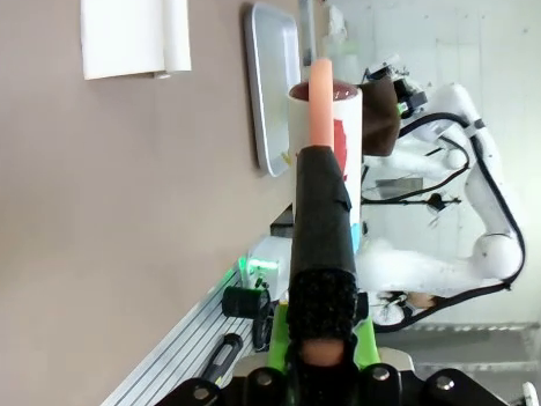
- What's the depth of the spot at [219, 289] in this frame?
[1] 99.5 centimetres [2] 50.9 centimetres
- 1
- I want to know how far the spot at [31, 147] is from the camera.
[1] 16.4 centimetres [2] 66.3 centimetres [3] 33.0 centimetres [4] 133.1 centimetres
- 3
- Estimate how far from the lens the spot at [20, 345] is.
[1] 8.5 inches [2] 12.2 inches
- 2
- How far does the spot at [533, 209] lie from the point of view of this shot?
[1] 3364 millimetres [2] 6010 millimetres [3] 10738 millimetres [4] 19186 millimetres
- 1
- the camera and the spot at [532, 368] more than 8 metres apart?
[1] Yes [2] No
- 2
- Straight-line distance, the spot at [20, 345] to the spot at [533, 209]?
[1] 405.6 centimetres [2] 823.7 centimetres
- 1
